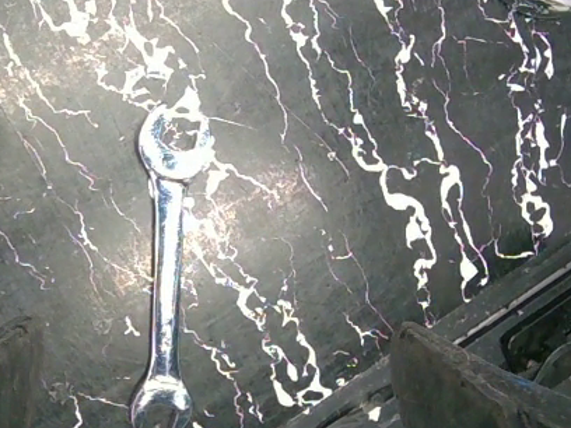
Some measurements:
**Please identify which of the point at (70,231) and the point at (550,13) is nearest the camera.
Options: the point at (70,231) | the point at (550,13)**
the point at (70,231)

**nearer the camera? the point at (171,425) or the point at (508,31)
Options: the point at (508,31) | the point at (171,425)**
the point at (171,425)

**does the point at (80,302) sit further than 80 cm away from the lens
Options: Yes | No**
No

**How far back is the point at (553,276) relative to the point at (67,322), as seen by the camera?
Options: 15.2 cm | 6.0 cm | 9.6 cm | 24.1 cm**
15.2 cm

**what's the real distance the point at (508,31) to the point at (550,13)
Options: 3.8 cm | 7.7 cm | 15.5 cm | 1.9 cm**
3.8 cm

**The point at (171,425) is how far from the point at (70,231)?
Options: 32.9 cm | 15.5 cm | 7.3 cm**
15.5 cm

